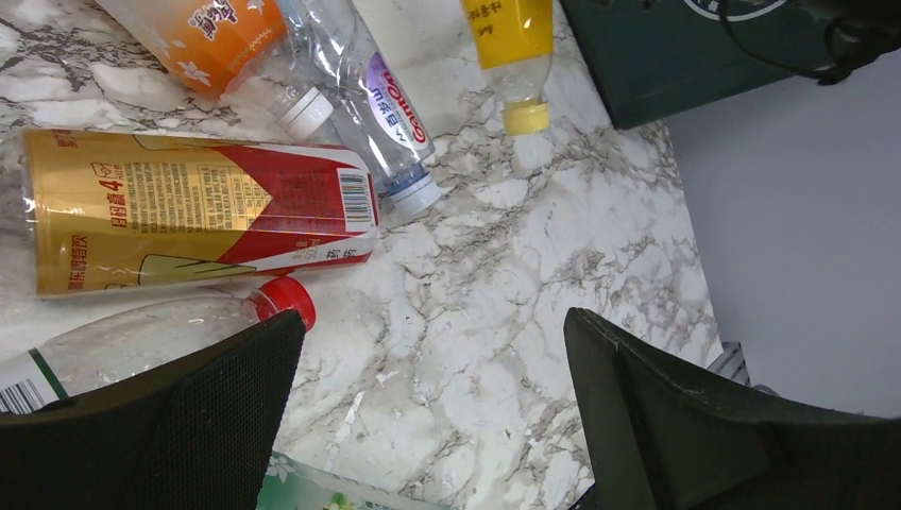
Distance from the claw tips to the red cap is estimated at 10.7 centimeters.
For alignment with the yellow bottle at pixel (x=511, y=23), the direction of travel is right.
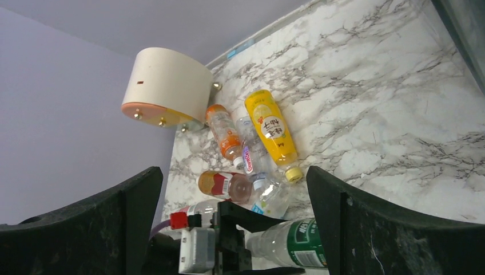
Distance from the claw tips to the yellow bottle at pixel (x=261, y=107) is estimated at 40.0 centimeters.
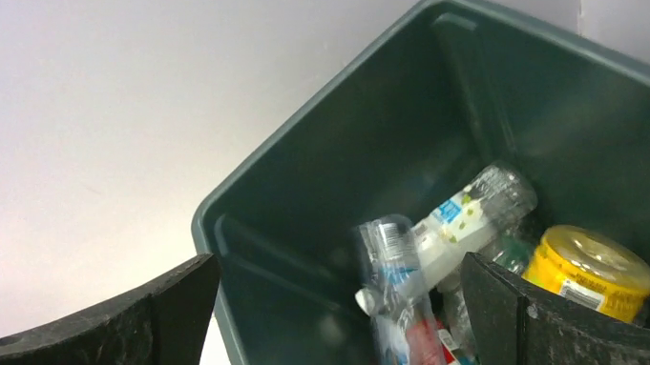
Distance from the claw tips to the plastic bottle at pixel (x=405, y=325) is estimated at 22.7 centimeters.
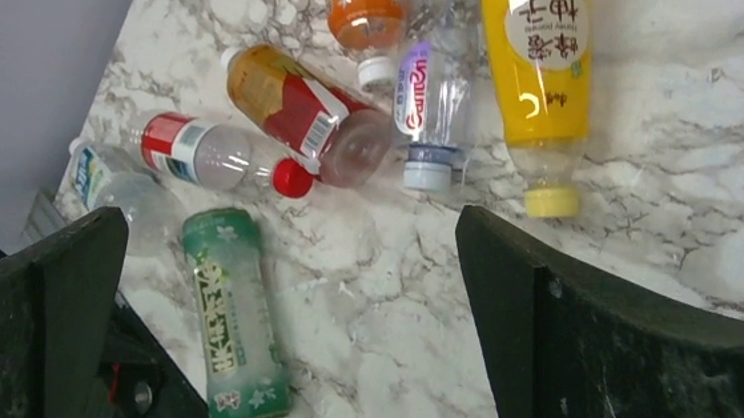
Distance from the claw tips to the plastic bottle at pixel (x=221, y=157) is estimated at 37.0 centimeters.
